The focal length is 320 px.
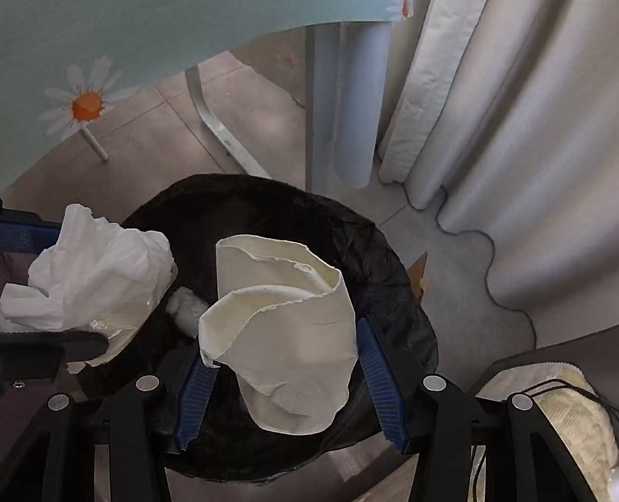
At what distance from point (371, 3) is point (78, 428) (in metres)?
0.340

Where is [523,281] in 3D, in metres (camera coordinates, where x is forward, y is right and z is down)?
(0.622, 0.509, 0.074)

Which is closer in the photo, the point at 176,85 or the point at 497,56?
the point at 497,56

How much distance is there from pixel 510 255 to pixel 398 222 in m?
0.312

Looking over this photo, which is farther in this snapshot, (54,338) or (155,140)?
(155,140)

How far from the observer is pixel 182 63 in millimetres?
183

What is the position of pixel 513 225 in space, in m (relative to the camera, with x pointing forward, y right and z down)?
(0.667, 0.509, -0.061)

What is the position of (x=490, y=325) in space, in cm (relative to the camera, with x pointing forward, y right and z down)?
(70.7, 47.2, 19.3)

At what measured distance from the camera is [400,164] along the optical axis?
0.771m

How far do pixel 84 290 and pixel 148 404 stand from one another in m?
0.044

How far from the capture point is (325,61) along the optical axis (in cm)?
33.5

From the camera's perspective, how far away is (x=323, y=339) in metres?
0.101

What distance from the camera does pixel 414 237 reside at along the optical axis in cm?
79.2

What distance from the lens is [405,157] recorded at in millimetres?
744

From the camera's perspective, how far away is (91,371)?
181 mm

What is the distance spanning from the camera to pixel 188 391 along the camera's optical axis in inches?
2.93

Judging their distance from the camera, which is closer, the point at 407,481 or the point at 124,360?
the point at 124,360

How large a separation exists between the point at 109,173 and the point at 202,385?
0.985 m

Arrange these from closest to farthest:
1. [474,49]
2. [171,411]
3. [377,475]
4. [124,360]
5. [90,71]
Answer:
1. [171,411]
2. [90,71]
3. [124,360]
4. [474,49]
5. [377,475]

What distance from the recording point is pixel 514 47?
35.2 cm

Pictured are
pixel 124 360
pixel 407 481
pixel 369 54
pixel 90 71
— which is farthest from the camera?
pixel 407 481

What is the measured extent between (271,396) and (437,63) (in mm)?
619

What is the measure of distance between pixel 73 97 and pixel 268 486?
711 millimetres
